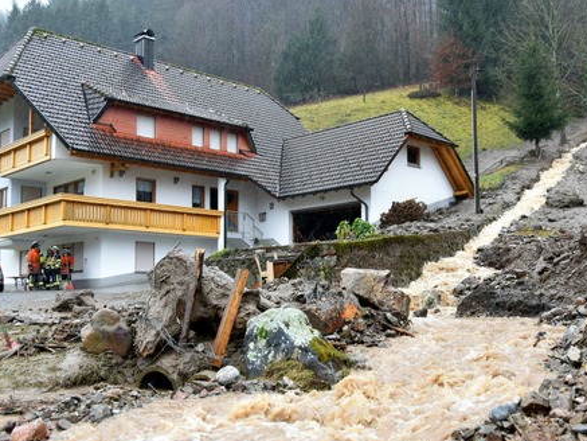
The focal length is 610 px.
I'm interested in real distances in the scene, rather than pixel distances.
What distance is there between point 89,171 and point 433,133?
1695 cm

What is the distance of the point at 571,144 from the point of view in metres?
45.5

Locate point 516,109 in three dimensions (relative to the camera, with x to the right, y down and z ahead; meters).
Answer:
(15.24, -7.57, 41.08)

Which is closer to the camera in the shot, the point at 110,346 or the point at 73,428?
the point at 73,428

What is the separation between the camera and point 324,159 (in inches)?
1216

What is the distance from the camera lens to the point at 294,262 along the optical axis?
19002 millimetres

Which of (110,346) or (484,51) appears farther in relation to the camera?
(484,51)

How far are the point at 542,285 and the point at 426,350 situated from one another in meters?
5.20

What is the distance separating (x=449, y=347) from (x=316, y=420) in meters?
4.36

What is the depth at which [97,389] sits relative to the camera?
9855 millimetres

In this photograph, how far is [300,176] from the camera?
101 feet

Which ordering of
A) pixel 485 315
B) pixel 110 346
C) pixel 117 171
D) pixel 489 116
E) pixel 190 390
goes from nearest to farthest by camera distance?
pixel 190 390 < pixel 110 346 < pixel 485 315 < pixel 117 171 < pixel 489 116

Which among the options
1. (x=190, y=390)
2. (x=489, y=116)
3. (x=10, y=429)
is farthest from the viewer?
(x=489, y=116)

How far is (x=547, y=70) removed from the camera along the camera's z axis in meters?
40.8

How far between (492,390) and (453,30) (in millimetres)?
61815

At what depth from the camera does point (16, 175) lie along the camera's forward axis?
29.3m

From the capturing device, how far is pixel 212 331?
1141cm

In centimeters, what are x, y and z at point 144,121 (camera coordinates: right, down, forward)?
(-696, -461, 2868)

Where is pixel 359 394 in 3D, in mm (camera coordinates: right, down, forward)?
(887, 2342, 8089)

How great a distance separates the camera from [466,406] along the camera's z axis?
7.05m

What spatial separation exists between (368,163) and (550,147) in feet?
76.6

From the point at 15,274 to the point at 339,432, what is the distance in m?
28.6

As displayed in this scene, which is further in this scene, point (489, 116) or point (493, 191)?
point (489, 116)
